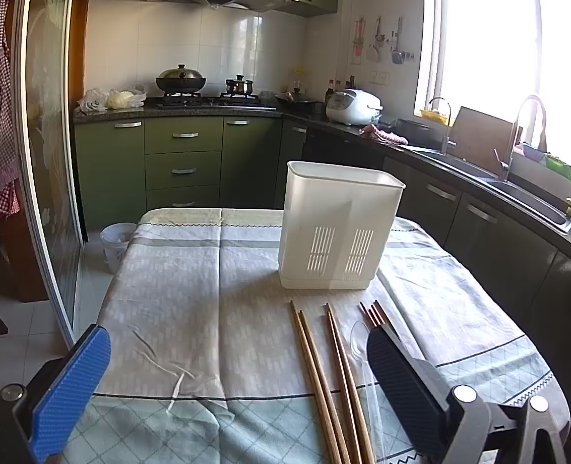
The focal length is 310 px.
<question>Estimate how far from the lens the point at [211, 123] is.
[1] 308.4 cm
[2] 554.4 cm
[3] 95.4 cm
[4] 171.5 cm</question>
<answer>4</answer>
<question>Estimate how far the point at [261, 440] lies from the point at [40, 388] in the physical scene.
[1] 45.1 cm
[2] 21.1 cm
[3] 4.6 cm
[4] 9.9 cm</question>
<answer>2</answer>
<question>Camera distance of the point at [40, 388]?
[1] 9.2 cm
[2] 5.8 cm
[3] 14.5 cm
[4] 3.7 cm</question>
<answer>2</answer>
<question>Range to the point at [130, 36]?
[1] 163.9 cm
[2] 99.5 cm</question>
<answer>1</answer>
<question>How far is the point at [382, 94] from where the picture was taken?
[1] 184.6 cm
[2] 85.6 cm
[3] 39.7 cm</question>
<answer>1</answer>
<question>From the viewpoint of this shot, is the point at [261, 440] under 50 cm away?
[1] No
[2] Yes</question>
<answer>2</answer>
